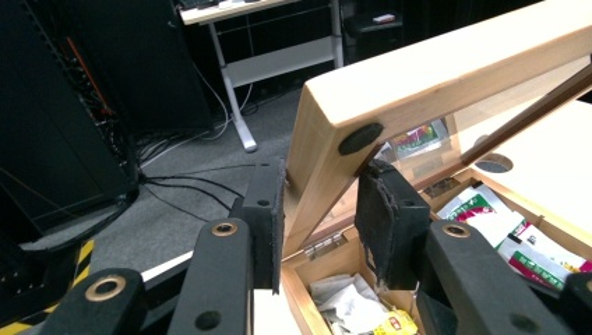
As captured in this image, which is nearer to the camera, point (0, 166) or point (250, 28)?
point (0, 166)

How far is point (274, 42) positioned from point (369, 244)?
1.932 meters

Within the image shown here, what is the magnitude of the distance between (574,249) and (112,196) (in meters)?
1.633

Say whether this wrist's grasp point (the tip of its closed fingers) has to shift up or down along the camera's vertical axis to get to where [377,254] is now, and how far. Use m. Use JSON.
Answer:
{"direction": "down", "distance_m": 0.018}

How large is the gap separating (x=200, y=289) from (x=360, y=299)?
23.5cm

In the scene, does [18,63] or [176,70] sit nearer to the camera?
[18,63]

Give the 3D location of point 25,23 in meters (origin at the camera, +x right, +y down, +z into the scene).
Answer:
(-0.946, -0.507, 1.056)

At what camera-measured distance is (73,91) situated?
1.206 metres

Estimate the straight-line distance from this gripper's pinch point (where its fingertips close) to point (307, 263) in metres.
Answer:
0.166

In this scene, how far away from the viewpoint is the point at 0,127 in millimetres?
1145

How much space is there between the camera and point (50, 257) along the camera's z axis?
1.214 meters

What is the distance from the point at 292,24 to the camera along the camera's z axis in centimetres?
184.0

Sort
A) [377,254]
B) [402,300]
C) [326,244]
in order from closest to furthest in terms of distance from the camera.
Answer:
[377,254] → [402,300] → [326,244]

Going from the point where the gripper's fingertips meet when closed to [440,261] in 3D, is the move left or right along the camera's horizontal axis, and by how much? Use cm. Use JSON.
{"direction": "right", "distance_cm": 2.1}

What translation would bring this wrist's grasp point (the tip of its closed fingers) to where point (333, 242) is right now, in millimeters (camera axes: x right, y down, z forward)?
(23, 59, 159)

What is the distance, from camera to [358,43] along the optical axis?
6.761 feet

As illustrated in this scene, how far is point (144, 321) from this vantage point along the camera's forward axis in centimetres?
5.9

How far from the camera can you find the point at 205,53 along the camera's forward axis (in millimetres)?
1765

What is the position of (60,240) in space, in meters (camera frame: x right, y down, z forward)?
(-1.046, 0.324, 1.335)

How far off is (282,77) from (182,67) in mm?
880

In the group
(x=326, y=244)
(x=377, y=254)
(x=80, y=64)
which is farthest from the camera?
(x=80, y=64)

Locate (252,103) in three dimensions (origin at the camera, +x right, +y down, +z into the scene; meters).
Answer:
(-0.318, -0.460, 2.185)

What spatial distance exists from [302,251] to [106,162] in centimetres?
140.7

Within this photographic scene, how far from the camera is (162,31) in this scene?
4.834ft

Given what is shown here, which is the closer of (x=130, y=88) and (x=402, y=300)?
(x=402, y=300)

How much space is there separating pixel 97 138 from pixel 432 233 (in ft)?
5.047

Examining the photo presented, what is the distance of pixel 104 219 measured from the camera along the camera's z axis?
1.381 m
